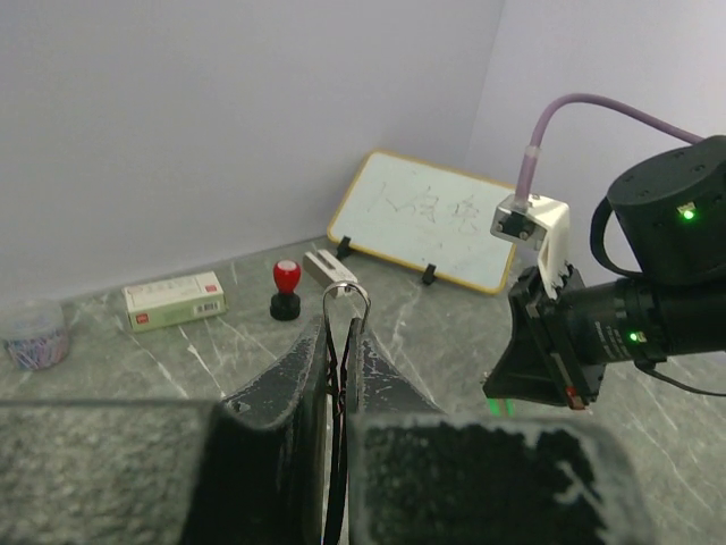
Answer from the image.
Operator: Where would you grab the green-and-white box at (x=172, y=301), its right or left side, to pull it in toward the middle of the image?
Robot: right
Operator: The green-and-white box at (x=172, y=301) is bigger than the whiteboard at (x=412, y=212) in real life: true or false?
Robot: false
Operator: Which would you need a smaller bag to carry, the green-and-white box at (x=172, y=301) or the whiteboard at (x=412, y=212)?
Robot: the green-and-white box
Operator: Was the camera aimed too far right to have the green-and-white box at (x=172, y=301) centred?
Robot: yes
